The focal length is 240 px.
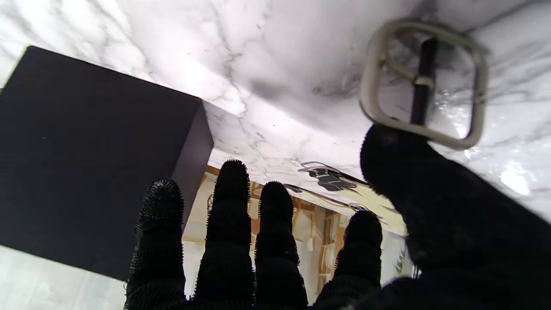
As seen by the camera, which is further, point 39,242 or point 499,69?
point 39,242

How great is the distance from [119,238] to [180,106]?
0.109 meters

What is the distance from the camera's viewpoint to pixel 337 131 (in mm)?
184

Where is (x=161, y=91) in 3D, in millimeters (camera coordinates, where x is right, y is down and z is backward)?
(-88, -54, -192)

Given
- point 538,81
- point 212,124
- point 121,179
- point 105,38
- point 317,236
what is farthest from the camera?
point 317,236

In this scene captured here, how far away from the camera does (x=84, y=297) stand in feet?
1.452

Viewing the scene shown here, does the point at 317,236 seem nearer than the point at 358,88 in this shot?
No

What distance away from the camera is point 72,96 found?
0.597 feet

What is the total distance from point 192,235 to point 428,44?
2.036 feet

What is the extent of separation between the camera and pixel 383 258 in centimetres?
121.4

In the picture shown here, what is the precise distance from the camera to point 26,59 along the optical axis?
0.179m

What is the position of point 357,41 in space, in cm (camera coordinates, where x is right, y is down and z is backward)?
(3.6, -4.8, -9.7)

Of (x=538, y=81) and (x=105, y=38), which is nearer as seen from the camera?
(x=538, y=81)

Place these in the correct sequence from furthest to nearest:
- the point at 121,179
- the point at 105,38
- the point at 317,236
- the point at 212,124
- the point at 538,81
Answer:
the point at 317,236
the point at 212,124
the point at 121,179
the point at 105,38
the point at 538,81

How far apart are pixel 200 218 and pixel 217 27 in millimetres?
577

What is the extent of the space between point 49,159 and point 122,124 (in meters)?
0.058

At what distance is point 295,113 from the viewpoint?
17.5 cm

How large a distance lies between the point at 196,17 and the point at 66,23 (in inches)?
3.79

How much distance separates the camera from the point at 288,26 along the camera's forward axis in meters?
0.100

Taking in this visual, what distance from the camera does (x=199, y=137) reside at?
0.765 feet

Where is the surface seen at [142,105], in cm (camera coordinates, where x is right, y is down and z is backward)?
(-10.3, -4.2, -18.9)

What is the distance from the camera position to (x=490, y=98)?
10.7 centimetres

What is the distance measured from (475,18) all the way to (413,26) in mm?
18
